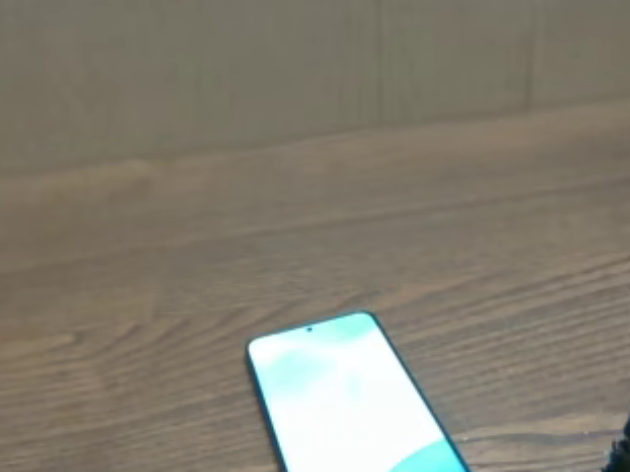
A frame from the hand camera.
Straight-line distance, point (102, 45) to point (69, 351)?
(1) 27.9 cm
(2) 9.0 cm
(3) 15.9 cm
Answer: 1
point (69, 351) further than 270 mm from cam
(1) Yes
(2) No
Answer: 1
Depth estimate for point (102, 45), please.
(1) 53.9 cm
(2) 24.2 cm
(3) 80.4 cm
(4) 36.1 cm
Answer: 1
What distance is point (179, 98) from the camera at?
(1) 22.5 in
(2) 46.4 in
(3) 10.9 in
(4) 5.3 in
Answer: 1
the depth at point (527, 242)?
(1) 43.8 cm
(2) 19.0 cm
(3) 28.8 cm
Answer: 1
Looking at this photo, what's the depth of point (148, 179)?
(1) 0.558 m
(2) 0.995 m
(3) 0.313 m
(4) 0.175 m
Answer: 1
